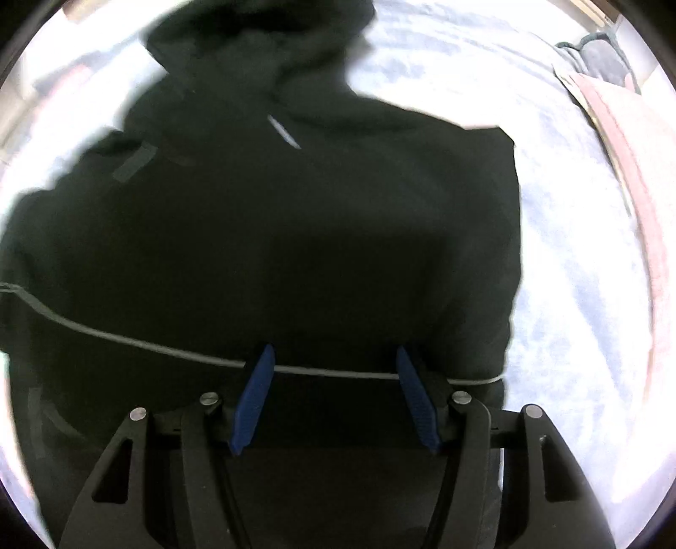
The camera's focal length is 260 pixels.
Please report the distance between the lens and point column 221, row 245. 13.8 cm.
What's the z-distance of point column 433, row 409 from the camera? 7.1 cm.
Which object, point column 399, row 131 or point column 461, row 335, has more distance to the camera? Point column 399, row 131.
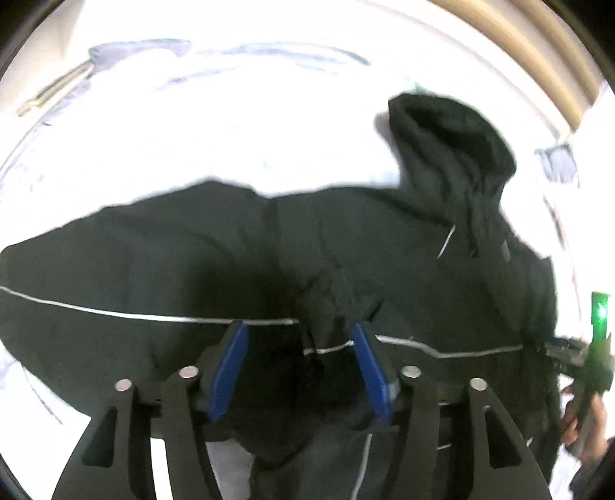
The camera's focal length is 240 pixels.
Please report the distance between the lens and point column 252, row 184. 23.7 cm.
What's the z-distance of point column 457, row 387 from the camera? 6.5 cm.
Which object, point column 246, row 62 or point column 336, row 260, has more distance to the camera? Point column 246, row 62.
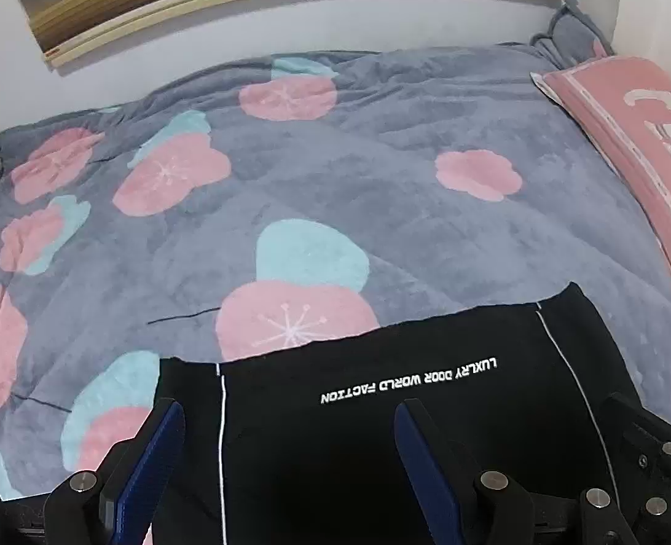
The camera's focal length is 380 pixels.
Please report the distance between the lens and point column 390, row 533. 27.2 cm.
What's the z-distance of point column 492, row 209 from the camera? 57.0 cm.
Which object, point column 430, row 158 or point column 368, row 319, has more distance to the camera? Point column 430, row 158.
